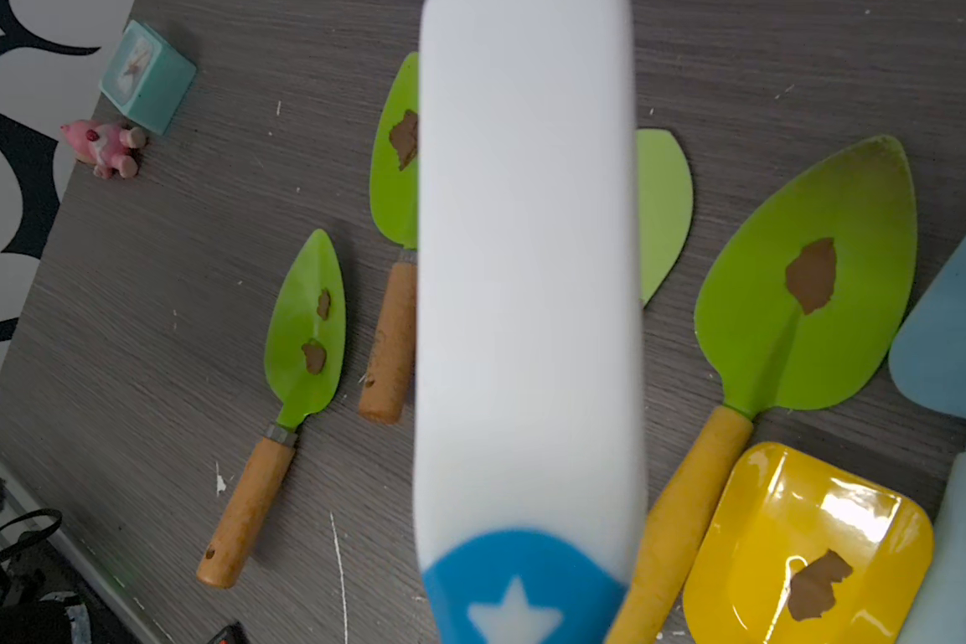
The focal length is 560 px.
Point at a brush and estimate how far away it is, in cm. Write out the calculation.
Pixel: (523, 245)
Edge pixels: (415, 402), (643, 402)
Size in the image = 643 - 415 = 228 px
Actual size: about 3.1 cm
Depth = focal length * actual size / size in the image = 560 * 3.1 / 228 = 7.6 cm
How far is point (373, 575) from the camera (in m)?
0.31
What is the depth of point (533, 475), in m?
0.07
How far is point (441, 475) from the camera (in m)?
0.08
